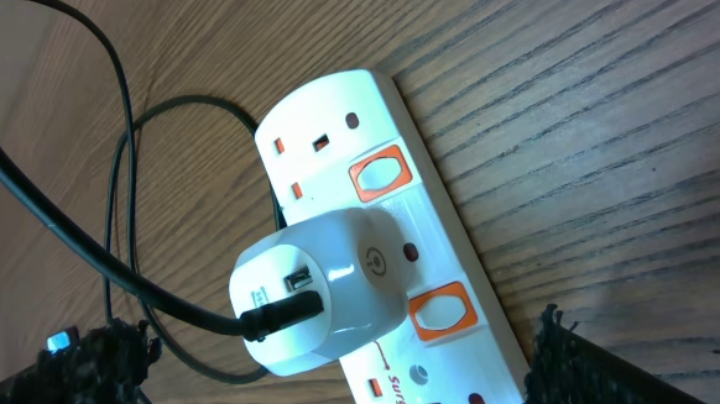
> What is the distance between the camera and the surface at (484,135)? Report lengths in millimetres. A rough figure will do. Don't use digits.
One hundred fifty-three millimetres.
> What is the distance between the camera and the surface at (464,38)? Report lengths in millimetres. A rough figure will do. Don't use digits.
One hundred fifty-four millimetres.
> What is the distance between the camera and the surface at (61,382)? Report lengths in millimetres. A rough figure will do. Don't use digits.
Sixty-five millimetres.
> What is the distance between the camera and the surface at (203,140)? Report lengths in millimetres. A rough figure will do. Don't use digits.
Two hundred fifty-four millimetres.
